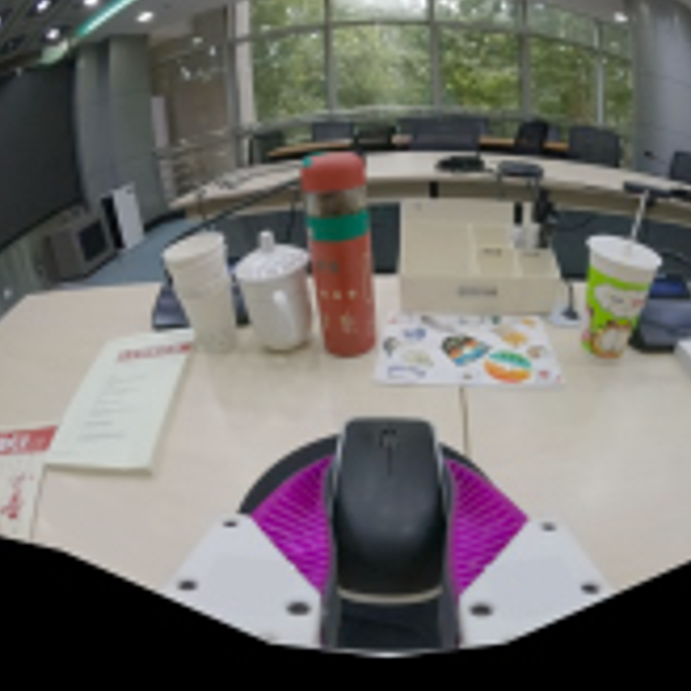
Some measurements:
The point at 284,52 appears at a camera distance of 3.9 m.
The point at 562,124 appears at a camera distance of 3.8 m.
The point at 575,90 appears at a camera distance of 3.5 m.
The point at 128,82 appears at a camera distance of 3.3 m.
The point at 111,128 appears at a camera distance of 3.3 m.
The point at 486,86 appears at a camera distance of 3.8 m.
Seen from the camera, the point at 566,145 lies at a depth of 2.7 m.
The actual distance between the point at 575,90 and the point at 566,145 is close to 2.2 m.
